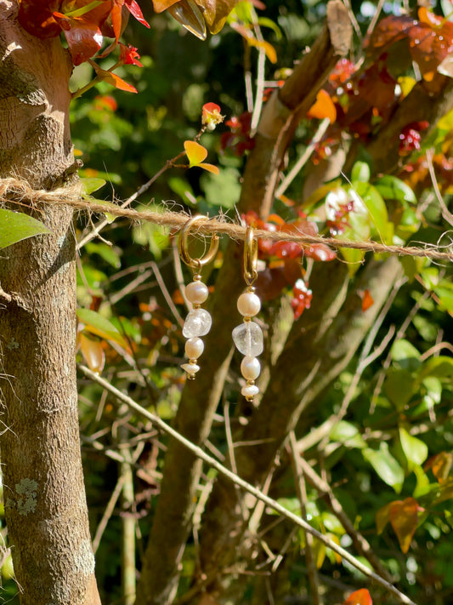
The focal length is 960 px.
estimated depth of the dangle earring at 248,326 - 25.5 centimetres
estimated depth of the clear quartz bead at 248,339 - 25.4 centimetres
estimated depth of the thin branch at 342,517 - 41.2 centimetres
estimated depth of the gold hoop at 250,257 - 23.9 centimetres
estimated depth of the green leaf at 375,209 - 32.7 centimetres
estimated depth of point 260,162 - 35.1 centimetres
